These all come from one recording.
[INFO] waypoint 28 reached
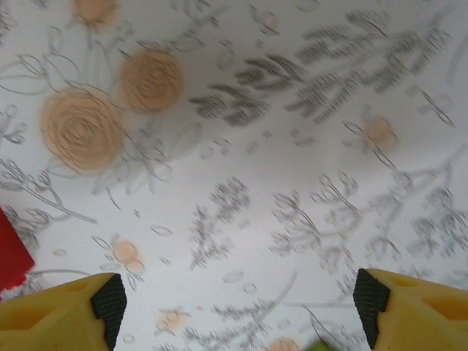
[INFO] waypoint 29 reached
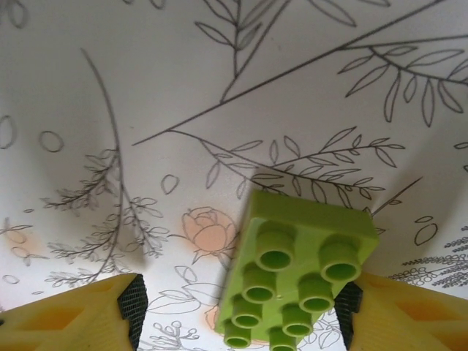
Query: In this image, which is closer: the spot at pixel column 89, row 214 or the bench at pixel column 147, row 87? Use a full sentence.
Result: Looking at the spot at pixel column 89, row 214 and the bench at pixel column 147, row 87, the camera sits closer to the bench at pixel column 147, row 87.
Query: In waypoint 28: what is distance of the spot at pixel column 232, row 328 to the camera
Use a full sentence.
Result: The image puts the spot at pixel column 232, row 328 at a depth of 161mm.
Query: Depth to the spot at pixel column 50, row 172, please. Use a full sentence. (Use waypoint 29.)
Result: The range from the camera to the spot at pixel column 50, row 172 is 75mm.
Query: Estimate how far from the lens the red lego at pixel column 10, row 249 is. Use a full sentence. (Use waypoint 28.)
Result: The red lego at pixel column 10, row 249 appears at a camera distance of 144mm.
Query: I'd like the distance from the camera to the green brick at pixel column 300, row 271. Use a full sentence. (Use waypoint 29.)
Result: The estimated depth of the green brick at pixel column 300, row 271 from the camera is 75mm.
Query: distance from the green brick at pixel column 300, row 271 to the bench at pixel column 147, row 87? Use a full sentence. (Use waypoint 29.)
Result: The actual distance between the green brick at pixel column 300, row 271 and the bench at pixel column 147, row 87 is close to 58mm.
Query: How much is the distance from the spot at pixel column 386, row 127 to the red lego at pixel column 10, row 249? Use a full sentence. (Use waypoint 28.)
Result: The estimated distance from the red lego at pixel column 10, row 249 to the spot at pixel column 386, row 127 is 193mm.
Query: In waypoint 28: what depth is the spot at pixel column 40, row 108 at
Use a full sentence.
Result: The camera sees the spot at pixel column 40, row 108 at a depth of 131mm.
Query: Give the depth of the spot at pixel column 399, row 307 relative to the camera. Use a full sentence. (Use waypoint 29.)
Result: Measured from the camera, the spot at pixel column 399, row 307 is 67mm away.
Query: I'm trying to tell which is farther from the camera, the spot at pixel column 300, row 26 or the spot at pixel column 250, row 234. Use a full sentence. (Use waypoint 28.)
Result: Between the spot at pixel column 300, row 26 and the spot at pixel column 250, row 234, the more distant from the lens is the spot at pixel column 250, row 234.
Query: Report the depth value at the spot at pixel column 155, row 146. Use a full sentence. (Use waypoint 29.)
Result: Measured from the camera, the spot at pixel column 155, row 146 is 67mm away.
